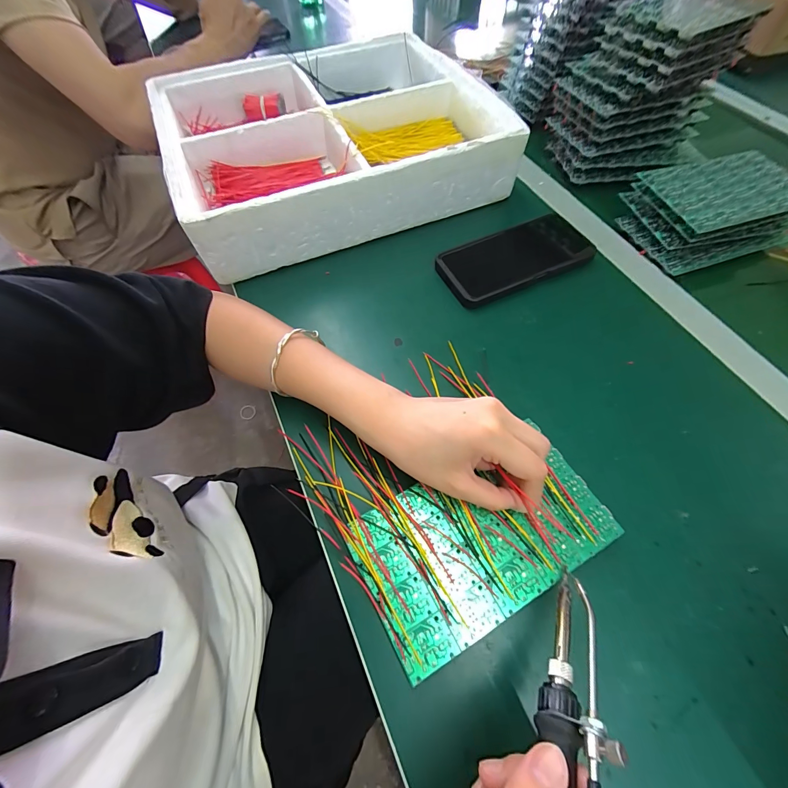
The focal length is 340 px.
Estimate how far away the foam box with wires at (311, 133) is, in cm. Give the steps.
Endpoints: (178, 220), (516, 113)
Real size ≈ 45.4 cm
Size in the image = √((516 - 178)² + (220 - 113)²) = 355 px
Distance = focal length × real size / size in the image = 340 × 45.4 / 355 = 43.5 cm
